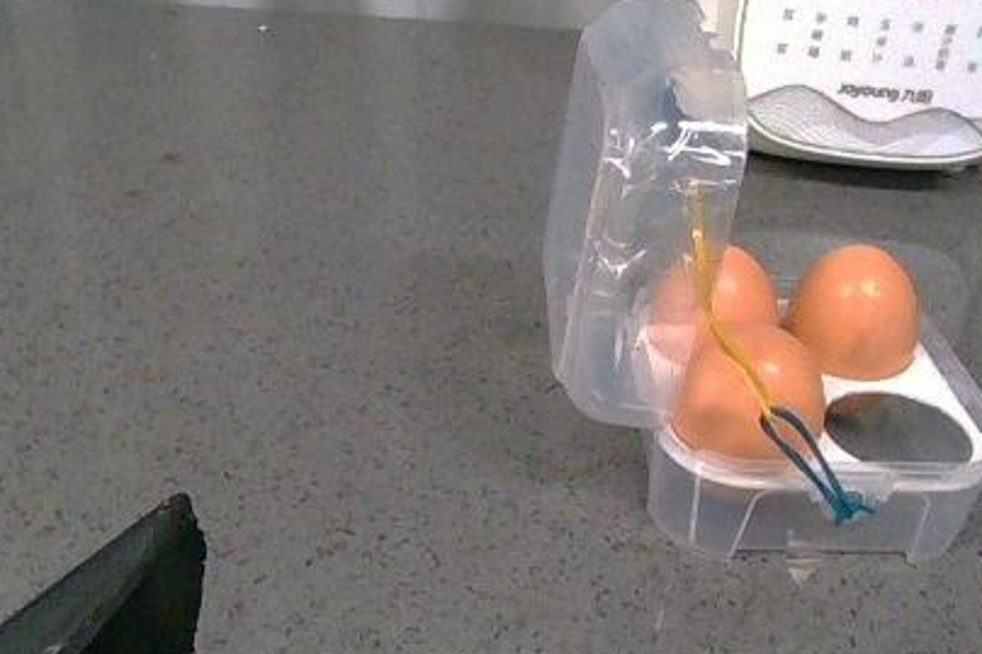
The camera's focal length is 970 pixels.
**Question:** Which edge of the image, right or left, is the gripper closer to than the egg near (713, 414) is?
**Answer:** left

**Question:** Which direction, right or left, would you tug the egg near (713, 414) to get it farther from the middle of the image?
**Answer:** right

